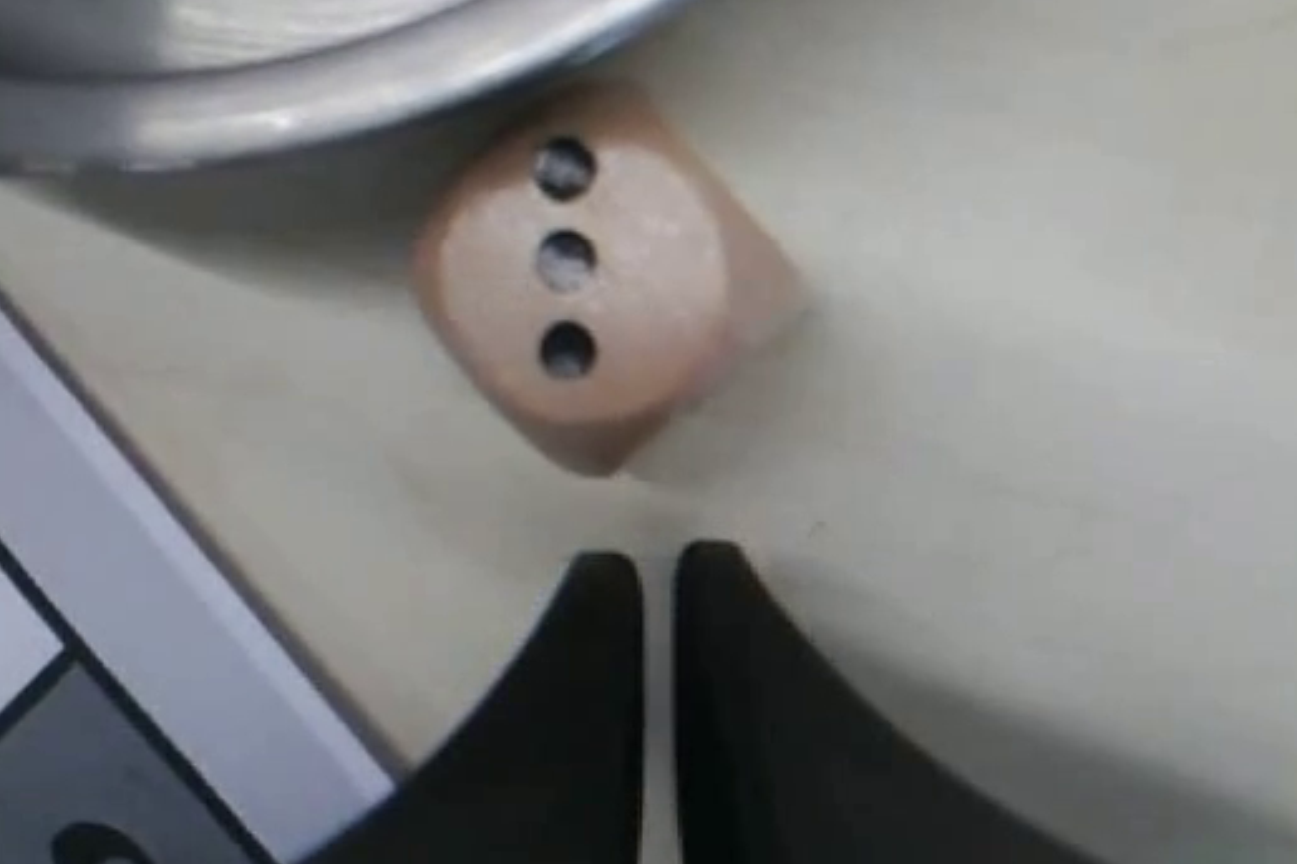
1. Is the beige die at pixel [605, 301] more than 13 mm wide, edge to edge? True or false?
True
